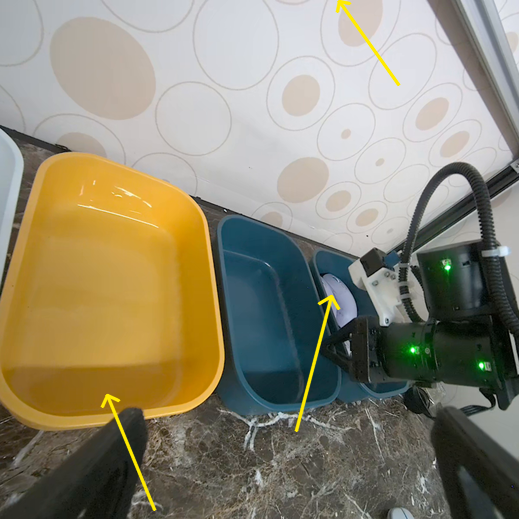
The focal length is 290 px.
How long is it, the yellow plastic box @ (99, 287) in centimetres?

about 24.9 cm

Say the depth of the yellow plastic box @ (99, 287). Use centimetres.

about 29.6 cm

